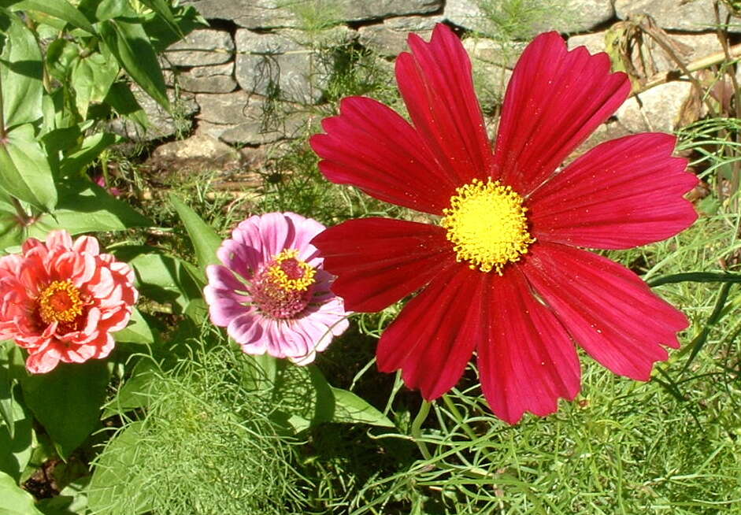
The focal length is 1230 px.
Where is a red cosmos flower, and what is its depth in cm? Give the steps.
Location: (503, 226)
Edge pixels: (396, 62), (632, 377)
Size in the image = √((632 − 396)² + (377 − 62)²) = 394 px
True size ≈ 8.0 cm
Distance = focal length × true size ÷ size in the image = 1230 × 8.0 ÷ 394 = 25.0 cm
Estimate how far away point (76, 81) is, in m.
0.318
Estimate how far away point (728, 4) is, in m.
0.375
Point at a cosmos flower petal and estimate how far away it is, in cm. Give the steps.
Location: (616, 196)
Edge pixels: (531, 220), (693, 174)
Size in the image = √((693 − 531)² + (220 − 174)²) = 168 px
True size ≈ 3.4 cm
Distance = focal length × true size ÷ size in the image = 1230 × 3.4 ÷ 168 = 24.9 cm
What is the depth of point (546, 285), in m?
0.256
